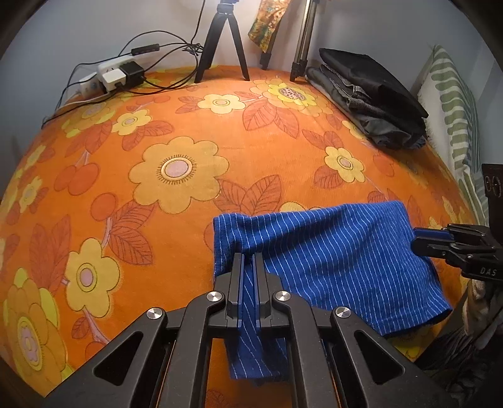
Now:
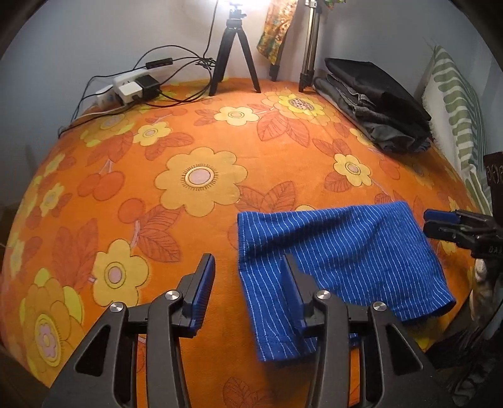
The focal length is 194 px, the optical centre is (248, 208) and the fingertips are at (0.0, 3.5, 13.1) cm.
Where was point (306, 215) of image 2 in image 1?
[291, 217]
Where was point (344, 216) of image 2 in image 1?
[335, 216]
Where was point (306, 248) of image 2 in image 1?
[289, 253]
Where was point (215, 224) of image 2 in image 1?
[190, 223]
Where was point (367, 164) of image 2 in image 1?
[360, 159]
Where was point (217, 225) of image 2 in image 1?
[192, 223]
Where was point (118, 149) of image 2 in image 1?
[95, 139]
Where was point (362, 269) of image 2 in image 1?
[353, 276]
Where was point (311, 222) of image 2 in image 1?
[297, 225]
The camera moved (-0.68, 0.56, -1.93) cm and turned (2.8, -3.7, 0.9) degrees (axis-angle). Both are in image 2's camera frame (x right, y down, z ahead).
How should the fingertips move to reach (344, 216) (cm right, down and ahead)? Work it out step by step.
In image 1: (335, 216)
Lens distortion: small
Corrected for the turn = (335, 216) rotated by (-2.8, 3.7, -0.9) degrees = (351, 224)
Disparity in y = 224 - 216 = 8 px, too small to triangulate
Depth ≈ 15.8 cm
Right of the camera ≈ 8.6 cm
Down from the camera ≈ 0.6 cm
From the fingertips = (right, down, depth) - fingertips = (8.6, 0.6, 15.8) - (0.0, 3.5, 13.1) = (8.6, -2.9, 2.7) cm
Between the fingers? no
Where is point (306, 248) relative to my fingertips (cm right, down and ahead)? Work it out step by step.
In image 1: (289, 253)
Lens distortion: small
Corrected for the turn = (289, 253) rotated by (-2.8, 3.7, -0.9) degrees = (304, 263)
Disparity in y = 263 - 248 = 15 px
Pixels from centre = 263 - 208 = 55 px
Depth = (focal length * move down - pixels from centre * move ahead) / disparity = (194 * 0.56 - 55 * (-1.93)) / 15 = (108.64 - (-106.15)) / 15 = 214.79 / 15 = 14.3 cm
Right of the camera ≈ 4.5 cm
Down from the camera ≈ 3.1 cm
From the fingertips = (right, down, depth) - fingertips = (4.5, 3.1, 14.3) - (0.0, 3.5, 13.1) = (4.5, -0.4, 1.2) cm
Between the fingers? maybe
